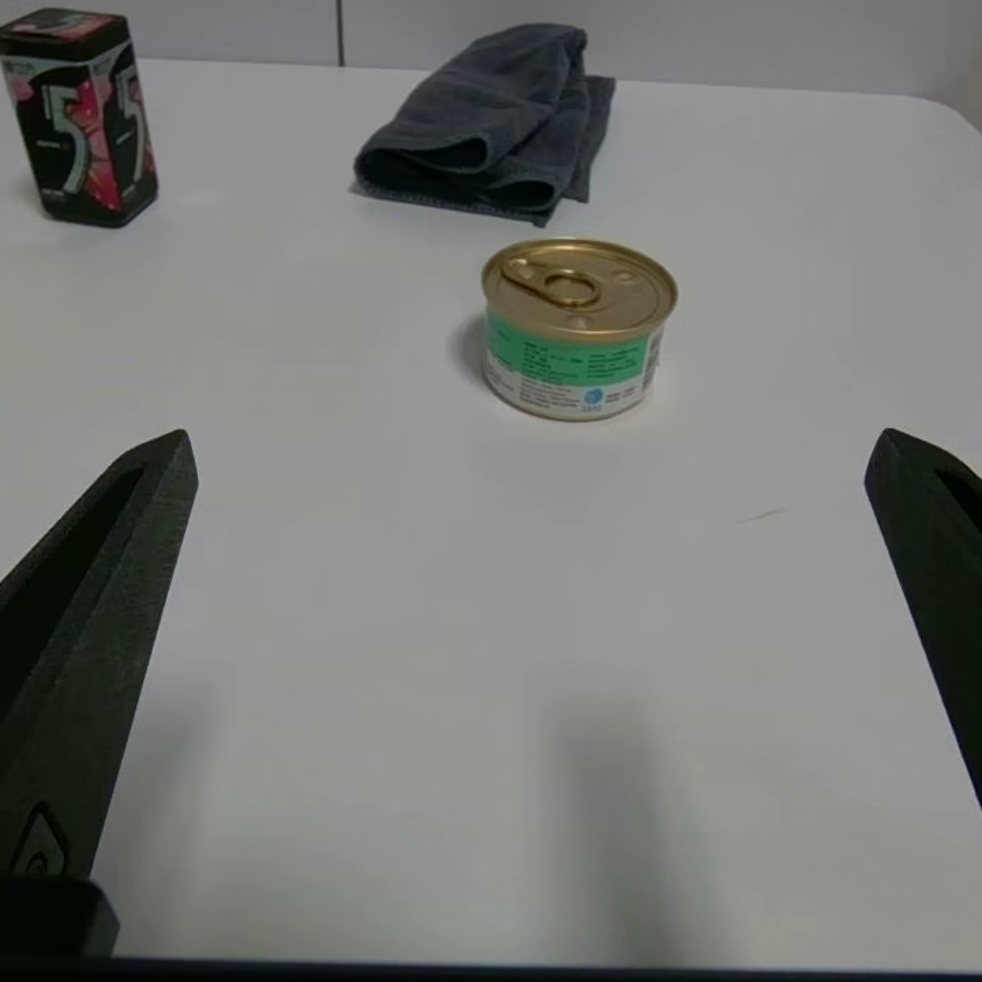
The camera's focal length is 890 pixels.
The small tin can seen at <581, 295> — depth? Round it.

around 31 centimetres

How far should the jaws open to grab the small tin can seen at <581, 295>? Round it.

around 6 centimetres

